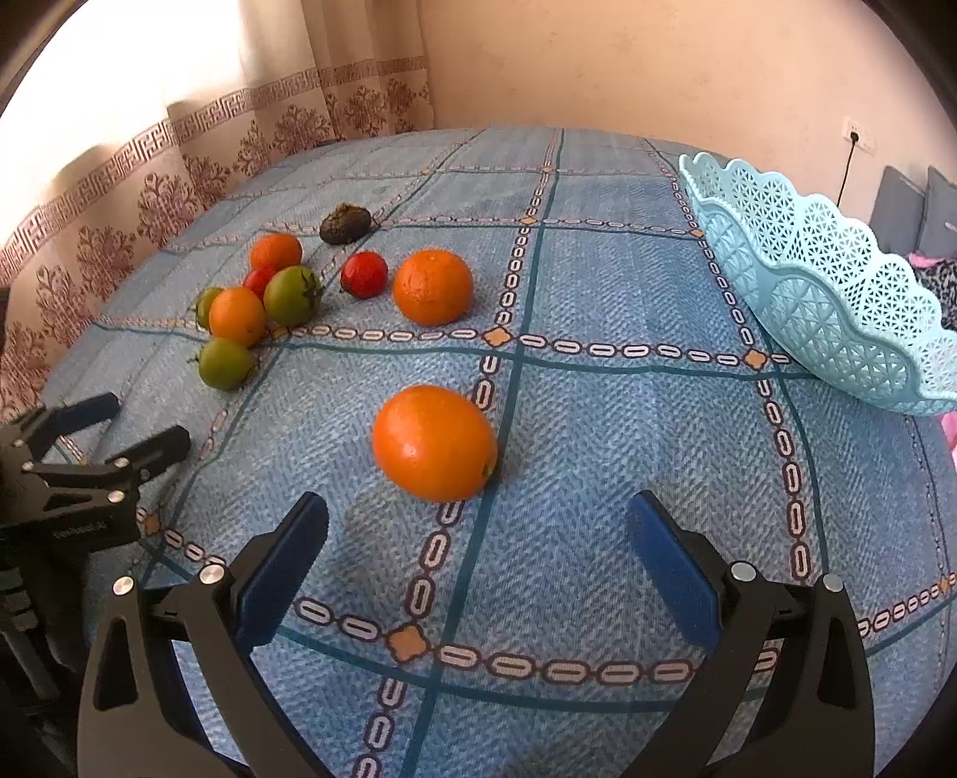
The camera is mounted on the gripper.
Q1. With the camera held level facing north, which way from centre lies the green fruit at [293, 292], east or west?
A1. West

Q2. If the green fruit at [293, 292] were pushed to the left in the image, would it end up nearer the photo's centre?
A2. No

